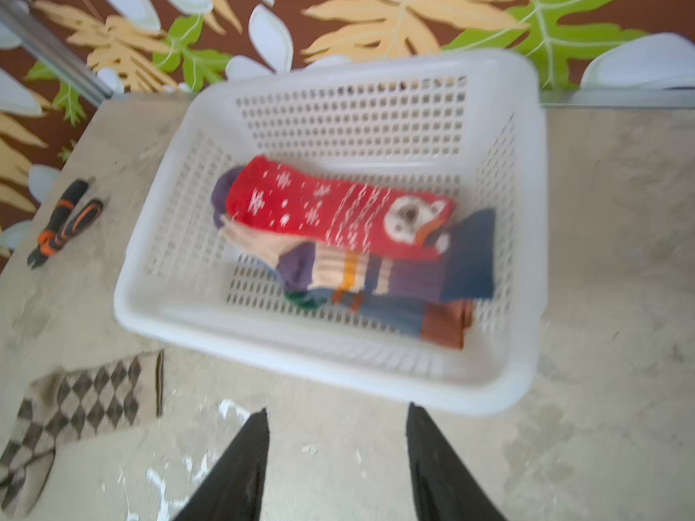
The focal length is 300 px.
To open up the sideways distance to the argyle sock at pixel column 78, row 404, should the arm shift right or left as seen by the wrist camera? Right.
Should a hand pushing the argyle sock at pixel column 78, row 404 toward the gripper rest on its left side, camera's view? Yes.
